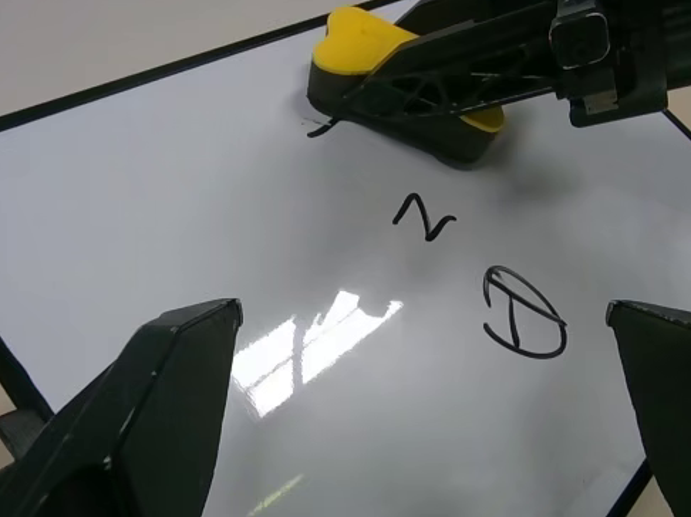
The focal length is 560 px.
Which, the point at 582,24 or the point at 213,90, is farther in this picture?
the point at 213,90

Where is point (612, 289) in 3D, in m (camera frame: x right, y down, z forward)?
(0.098, 0.011, 0.200)

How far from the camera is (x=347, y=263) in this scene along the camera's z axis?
17.6 cm

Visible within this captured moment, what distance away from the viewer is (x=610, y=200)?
223mm

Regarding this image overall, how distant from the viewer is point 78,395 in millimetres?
69

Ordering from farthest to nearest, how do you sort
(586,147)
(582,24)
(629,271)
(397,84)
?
(586,147)
(629,271)
(397,84)
(582,24)

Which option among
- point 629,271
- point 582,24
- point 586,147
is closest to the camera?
point 582,24

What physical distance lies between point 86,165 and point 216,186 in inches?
1.46

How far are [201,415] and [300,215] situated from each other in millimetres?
102

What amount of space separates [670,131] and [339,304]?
0.198 meters

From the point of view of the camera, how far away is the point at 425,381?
0.163m

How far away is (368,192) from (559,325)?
79 mm

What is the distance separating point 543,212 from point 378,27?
9.0cm

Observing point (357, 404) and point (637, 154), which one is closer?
point (357, 404)

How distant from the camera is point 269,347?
15.6cm

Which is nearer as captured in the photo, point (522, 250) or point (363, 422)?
point (363, 422)

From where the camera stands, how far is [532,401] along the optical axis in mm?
168

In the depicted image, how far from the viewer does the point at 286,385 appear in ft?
0.498

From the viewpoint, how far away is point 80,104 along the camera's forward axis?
0.178m

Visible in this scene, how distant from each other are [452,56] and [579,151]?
9.7 centimetres

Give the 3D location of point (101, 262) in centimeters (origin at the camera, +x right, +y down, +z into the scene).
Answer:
(-6.5, 0.1, 15.5)

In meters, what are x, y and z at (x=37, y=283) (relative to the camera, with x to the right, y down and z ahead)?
(-0.078, 0.006, 0.148)

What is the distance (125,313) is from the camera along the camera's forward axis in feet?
0.492
